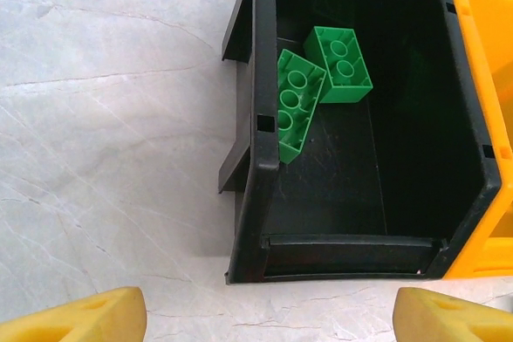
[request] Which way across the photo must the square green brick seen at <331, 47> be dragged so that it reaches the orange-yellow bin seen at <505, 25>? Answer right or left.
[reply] right
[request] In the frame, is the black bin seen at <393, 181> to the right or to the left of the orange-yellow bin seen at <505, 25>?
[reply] left
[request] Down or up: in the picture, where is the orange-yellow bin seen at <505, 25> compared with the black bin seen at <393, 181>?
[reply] up
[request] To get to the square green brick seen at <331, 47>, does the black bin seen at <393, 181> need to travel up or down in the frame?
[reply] up
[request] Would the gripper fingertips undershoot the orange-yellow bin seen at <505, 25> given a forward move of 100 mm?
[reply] yes
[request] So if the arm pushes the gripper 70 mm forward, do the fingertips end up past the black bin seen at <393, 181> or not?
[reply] no
